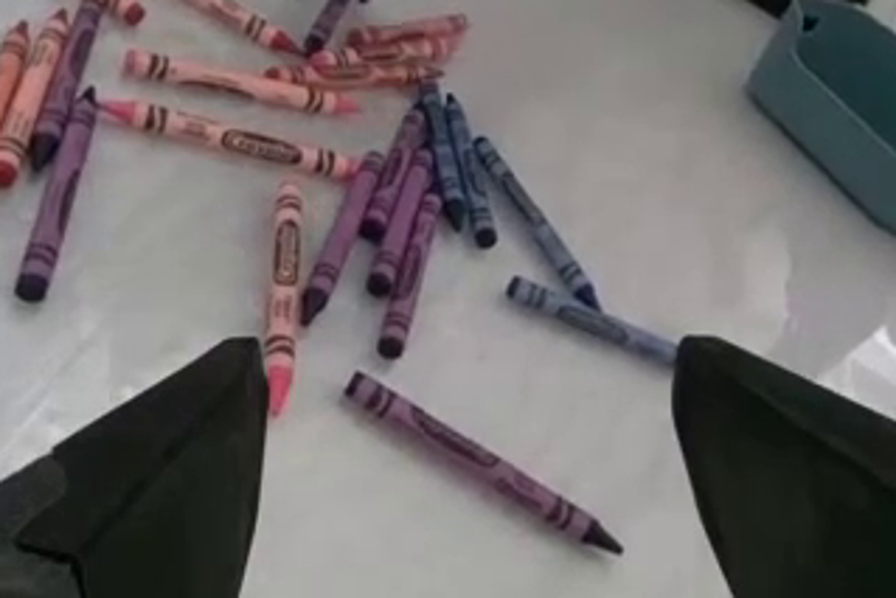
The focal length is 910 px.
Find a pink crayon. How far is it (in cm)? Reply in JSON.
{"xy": [183, 127], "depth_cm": 28.2}
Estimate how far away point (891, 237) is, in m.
0.50
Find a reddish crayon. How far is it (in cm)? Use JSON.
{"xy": [7, 65], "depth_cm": 25.8}
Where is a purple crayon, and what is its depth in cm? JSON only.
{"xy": [383, 402], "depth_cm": 24.1}
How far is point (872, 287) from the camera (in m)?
0.44
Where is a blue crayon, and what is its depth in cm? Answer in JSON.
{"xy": [532, 296], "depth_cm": 30.4}
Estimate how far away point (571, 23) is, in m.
0.50
